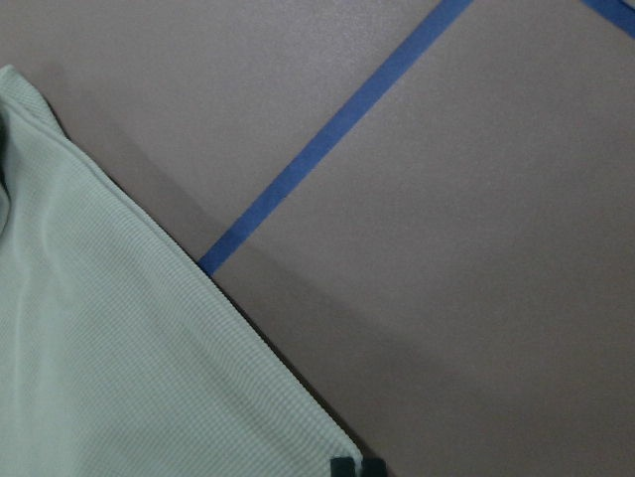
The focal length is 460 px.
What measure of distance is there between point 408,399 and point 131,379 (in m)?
0.131

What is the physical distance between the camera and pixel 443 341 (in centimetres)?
18.0

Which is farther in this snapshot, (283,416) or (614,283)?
(283,416)

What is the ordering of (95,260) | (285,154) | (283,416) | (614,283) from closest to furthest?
(614,283)
(283,416)
(285,154)
(95,260)

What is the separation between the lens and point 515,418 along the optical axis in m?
0.169

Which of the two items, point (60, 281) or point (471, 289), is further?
point (60, 281)

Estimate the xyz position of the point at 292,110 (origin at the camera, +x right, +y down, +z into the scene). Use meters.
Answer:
(-0.012, -0.058, 0.211)

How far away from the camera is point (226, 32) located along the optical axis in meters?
0.227

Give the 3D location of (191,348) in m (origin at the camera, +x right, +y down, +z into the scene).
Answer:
(-0.058, 0.051, 0.209)

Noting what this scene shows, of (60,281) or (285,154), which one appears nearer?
(285,154)

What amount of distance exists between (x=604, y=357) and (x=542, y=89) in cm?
10.1

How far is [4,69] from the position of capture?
0.259m

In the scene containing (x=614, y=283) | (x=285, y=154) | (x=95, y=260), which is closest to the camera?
(x=614, y=283)

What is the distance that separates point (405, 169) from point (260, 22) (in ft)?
0.339

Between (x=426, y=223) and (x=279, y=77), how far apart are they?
9.7 cm

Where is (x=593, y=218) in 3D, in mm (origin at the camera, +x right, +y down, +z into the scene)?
(100, -7, 166)

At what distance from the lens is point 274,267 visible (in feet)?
0.679

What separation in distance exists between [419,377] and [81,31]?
0.257m

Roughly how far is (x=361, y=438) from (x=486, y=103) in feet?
0.469

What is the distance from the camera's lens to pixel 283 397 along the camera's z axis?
0.186 meters

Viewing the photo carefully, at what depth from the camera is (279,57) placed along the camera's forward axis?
21.6 cm

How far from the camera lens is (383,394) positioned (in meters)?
0.185

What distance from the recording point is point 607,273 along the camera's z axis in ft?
0.535
